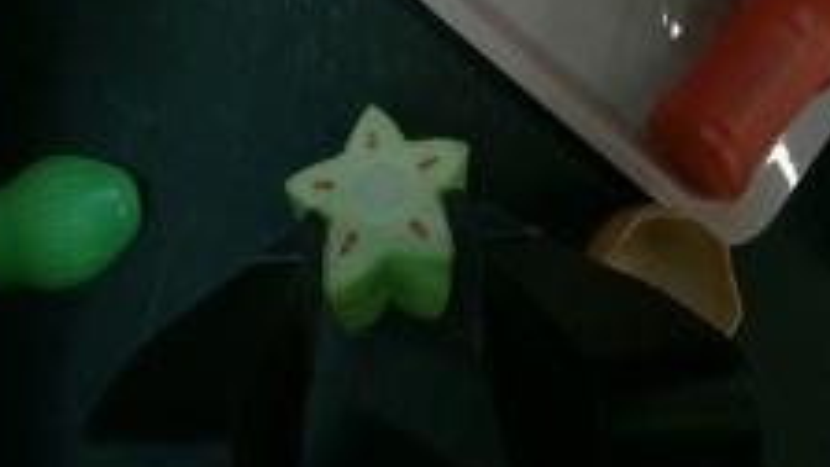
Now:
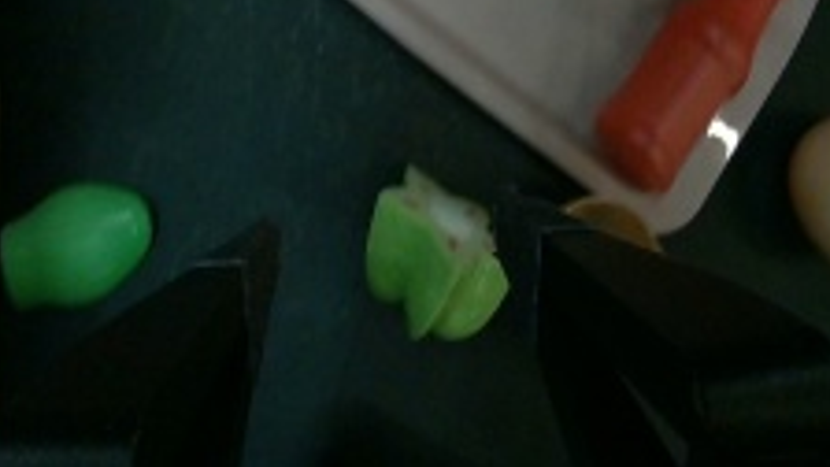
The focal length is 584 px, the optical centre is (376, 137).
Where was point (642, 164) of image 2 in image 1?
[711, 167]
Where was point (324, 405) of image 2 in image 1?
[331, 417]
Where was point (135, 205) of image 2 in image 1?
[124, 183]
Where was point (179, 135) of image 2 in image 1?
[176, 105]
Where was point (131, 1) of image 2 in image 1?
out of view
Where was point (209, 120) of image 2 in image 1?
[209, 90]
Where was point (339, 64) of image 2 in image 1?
[358, 33]
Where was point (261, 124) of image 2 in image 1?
[268, 97]
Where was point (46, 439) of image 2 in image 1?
on the gripper
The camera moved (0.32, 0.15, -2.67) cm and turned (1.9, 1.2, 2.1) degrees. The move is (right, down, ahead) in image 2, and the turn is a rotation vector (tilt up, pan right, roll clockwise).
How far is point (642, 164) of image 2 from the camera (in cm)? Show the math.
In image 1: (711, 167)
Lens distortion: small
With the camera's turn undone = (711, 167) rotated by (-1.9, -1.2, -2.1) degrees = (697, 174)
Parallax in x = 697 − 642 = 55 px
Pixels from centre = 697 − 376 = 321 px
Depth = (focal length × move right − pixels from centre × move ahead) / parallax = (584 × 0.32 − 321 × (-2.67)) / 55 = (186.88 − (-857.07)) / 55 = 1043.95 / 55 = 19.0 cm
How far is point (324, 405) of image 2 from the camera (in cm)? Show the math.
In image 1: (331, 417)
Lens distortion: small, but non-square pixels can throw off triangulation
Depth ≈ 21.8 cm
